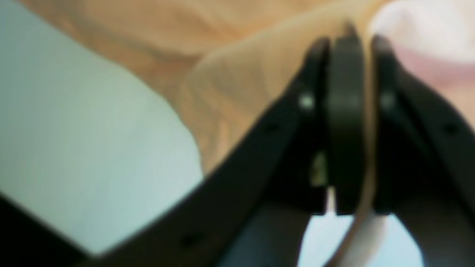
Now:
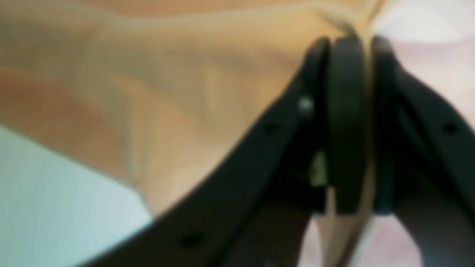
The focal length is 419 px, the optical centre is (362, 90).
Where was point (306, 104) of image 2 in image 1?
on the gripper
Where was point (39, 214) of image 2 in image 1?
out of view
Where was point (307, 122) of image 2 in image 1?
on the gripper
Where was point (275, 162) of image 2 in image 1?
on the gripper
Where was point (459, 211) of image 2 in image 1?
on the gripper
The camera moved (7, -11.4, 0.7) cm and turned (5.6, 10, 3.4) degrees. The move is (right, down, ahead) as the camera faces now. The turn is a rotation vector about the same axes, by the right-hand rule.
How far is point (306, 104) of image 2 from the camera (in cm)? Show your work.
In image 1: it moves with the camera, so can't triangulate
Depth ≈ 9.1 cm
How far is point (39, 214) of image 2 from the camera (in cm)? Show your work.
In image 1: out of view, so can't triangulate
Depth ≈ 19.8 cm
